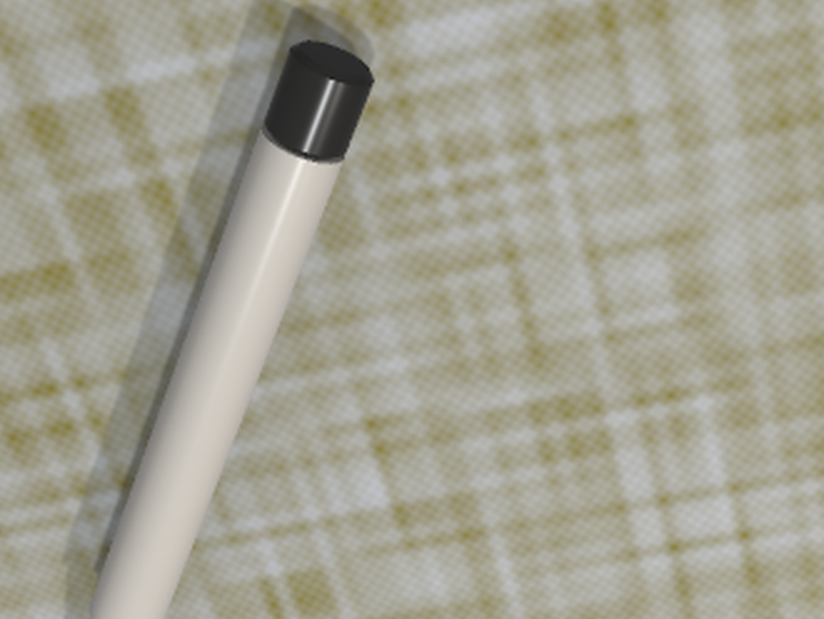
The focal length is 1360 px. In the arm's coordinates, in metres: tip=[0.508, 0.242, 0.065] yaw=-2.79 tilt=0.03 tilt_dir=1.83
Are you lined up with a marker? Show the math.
Marker: at (223, 353)
Spot straight below the gripper: (500, 71)
Error right in the image ≈ -0.037 m
Error up in the image ≈ -0.037 m
Image right, in the arm's axes = (cos(yaw), sin(yaw)) = (cos(-2.79), sin(-2.79)) = (-0.939, -0.344)
Image up, in the arm's axes = (-sin(yaw), cos(yaw)) = (0.344, -0.939)
Move = error right × image right + error up × image up = -0.037 × (-0.939, -0.344) + (-0.037) × (0.344, -0.939) = (0.022, 0.047) m
New position = tip + move = (0.508, 0.242) + (0.022, 0.047) = (0.530, 0.289) m
Length of the move = √(0.022² + 0.047²) = 0.052 m
Lined up (within 0.02 m)? 0.052 ≥ 0.02, so no
